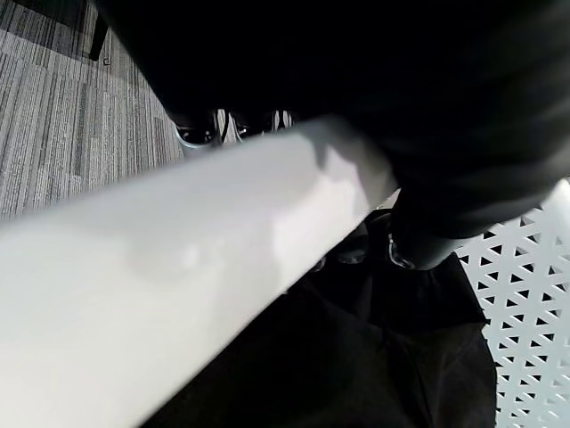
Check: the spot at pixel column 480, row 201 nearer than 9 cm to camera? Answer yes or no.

yes

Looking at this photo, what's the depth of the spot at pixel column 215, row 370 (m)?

approx. 0.091 m

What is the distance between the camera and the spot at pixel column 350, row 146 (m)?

approx. 0.072 m

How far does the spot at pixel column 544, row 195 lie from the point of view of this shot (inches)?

approx. 2.4 in

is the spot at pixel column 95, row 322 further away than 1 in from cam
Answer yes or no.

yes

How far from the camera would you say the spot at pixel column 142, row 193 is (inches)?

approx. 2.0 in

